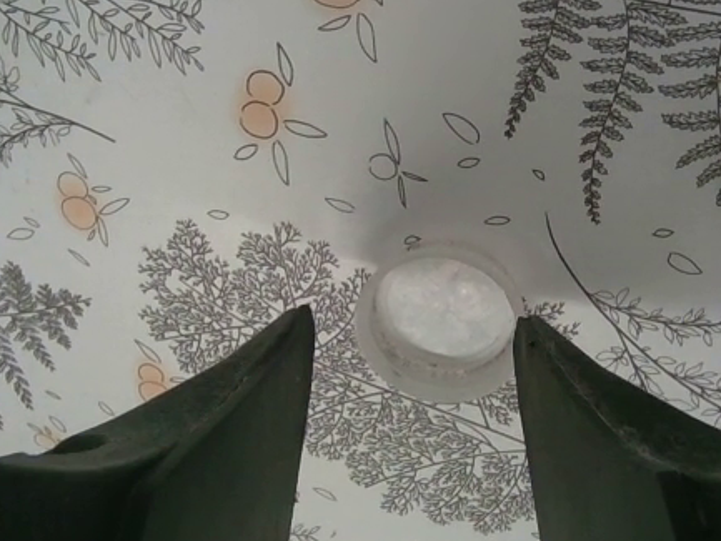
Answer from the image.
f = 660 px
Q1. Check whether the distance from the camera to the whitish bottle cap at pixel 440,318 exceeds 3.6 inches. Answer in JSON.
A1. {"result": true}

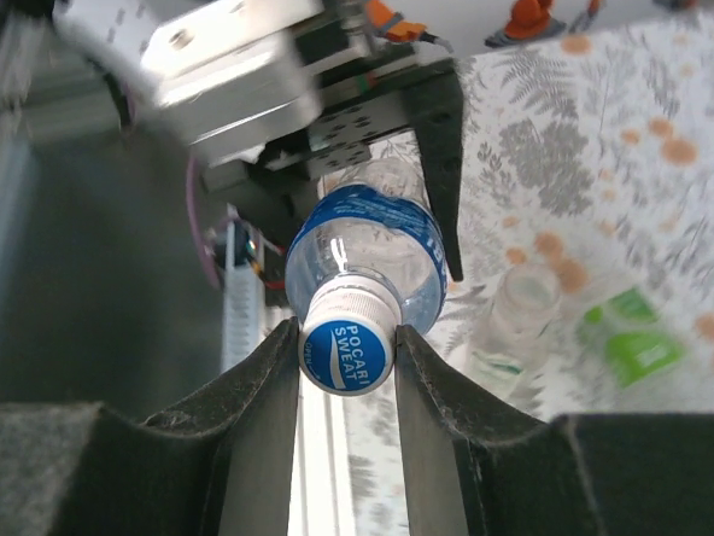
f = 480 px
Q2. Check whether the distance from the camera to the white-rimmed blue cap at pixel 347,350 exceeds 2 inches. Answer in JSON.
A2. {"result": true}

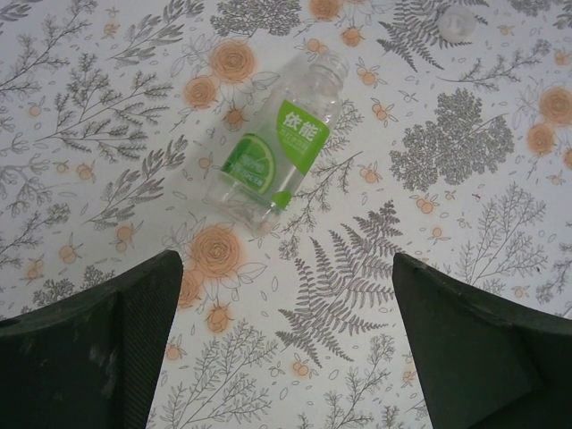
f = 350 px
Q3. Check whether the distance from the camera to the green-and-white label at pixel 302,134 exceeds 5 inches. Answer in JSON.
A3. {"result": true}

